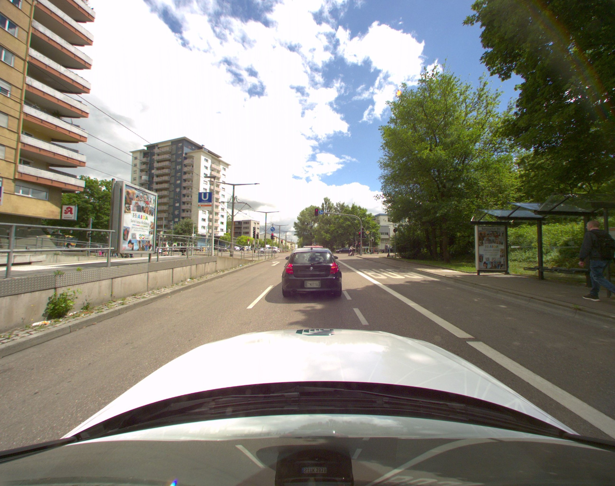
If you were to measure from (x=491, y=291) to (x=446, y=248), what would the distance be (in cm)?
1505

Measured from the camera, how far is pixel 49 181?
2275 cm

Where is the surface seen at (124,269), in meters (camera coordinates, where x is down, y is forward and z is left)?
(0.70, 5.96, 4.84)

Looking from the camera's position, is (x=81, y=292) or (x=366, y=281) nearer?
(x=81, y=292)

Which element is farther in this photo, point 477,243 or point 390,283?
point 477,243

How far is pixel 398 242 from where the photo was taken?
23328 millimetres

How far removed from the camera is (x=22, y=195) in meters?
21.3

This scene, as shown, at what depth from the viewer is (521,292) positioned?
6349 mm

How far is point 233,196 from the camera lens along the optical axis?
99.7 ft

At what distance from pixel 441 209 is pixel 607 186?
48.1ft

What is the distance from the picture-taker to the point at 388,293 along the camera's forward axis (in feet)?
22.9

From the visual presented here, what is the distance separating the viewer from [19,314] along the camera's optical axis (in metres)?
3.84

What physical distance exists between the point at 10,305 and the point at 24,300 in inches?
8.5

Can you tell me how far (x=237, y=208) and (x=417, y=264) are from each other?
779 inches

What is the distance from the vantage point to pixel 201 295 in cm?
684

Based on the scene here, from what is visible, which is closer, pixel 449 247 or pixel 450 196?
pixel 450 196

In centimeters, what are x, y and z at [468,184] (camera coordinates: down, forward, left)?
(-399, 1627, -1104)

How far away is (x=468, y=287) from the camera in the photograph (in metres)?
7.86

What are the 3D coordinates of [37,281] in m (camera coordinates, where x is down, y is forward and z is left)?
(0.70, 4.06, 4.84)

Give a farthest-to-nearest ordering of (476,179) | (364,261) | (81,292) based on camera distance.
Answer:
(364,261)
(476,179)
(81,292)

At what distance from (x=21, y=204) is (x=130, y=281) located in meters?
26.9

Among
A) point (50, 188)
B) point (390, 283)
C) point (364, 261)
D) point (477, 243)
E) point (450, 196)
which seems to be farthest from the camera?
point (50, 188)

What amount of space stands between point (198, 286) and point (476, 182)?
53.1 feet
